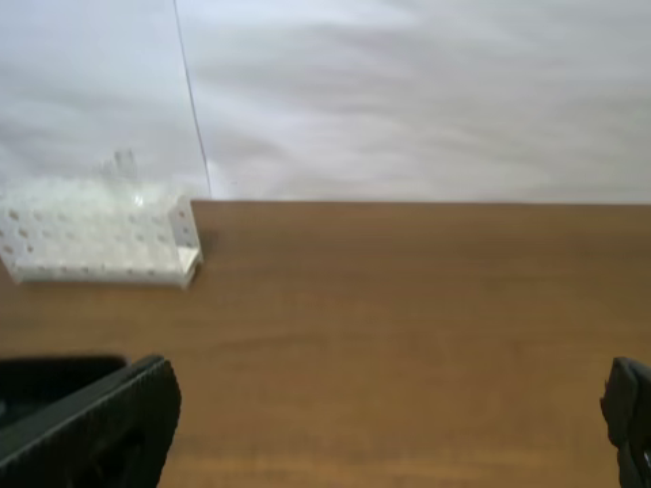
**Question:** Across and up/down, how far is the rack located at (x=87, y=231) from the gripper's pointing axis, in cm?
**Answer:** The in-plane displacement from the gripper axis to the rack located at (x=87, y=231) amounts to 29.6cm left and 11.2cm down.

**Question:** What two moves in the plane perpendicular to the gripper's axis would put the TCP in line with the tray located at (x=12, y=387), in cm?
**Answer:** To line the gripper up with the tray located at (x=12, y=387) in its own frame, it should move 27.7cm left and 16.7cm down.

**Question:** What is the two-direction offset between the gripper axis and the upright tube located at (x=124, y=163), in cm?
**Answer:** It's 26.5cm left and 5.7cm down in the gripper's frame.

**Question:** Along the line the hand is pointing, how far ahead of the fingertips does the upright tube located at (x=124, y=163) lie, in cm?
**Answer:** Roughly 33.9cm ahead of the tips.

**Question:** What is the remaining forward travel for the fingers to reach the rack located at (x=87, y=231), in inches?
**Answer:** It's 11.9in.

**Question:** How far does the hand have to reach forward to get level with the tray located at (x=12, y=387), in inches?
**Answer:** 6.1in.

